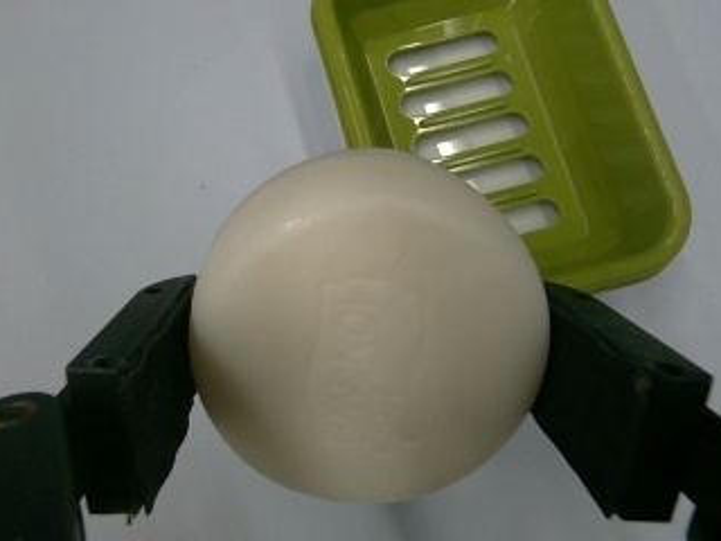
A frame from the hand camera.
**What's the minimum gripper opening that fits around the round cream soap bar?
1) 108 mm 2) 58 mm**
2) 58 mm

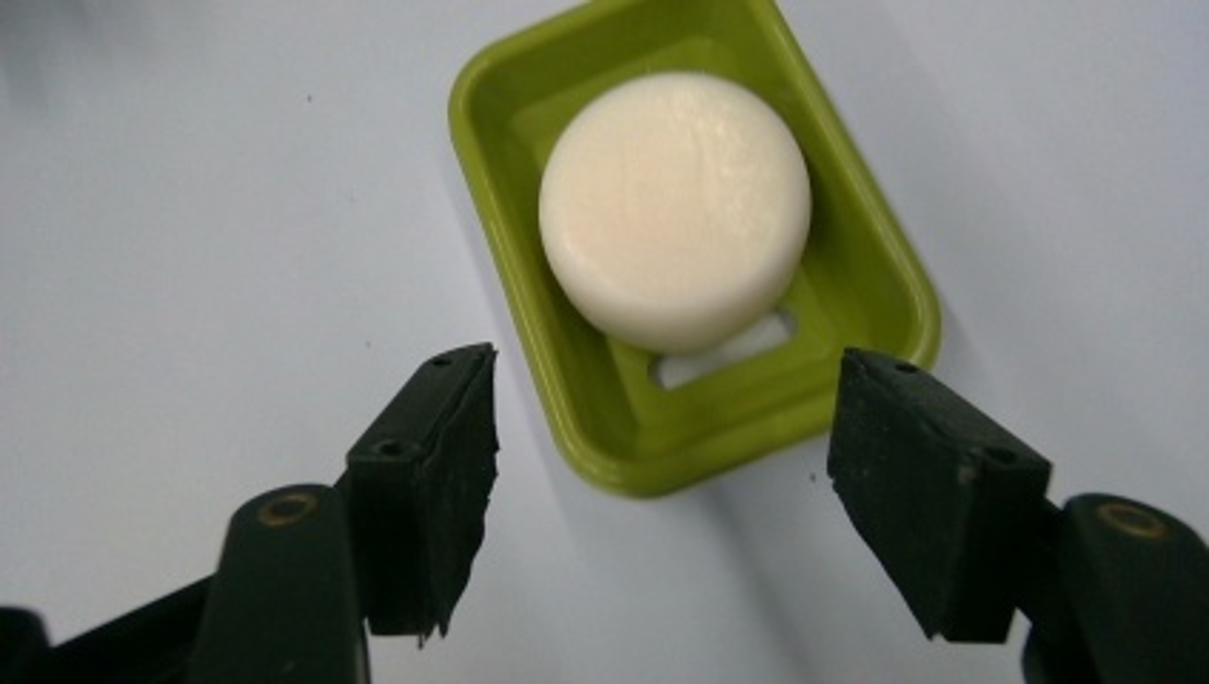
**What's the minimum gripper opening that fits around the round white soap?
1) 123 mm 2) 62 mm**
2) 62 mm

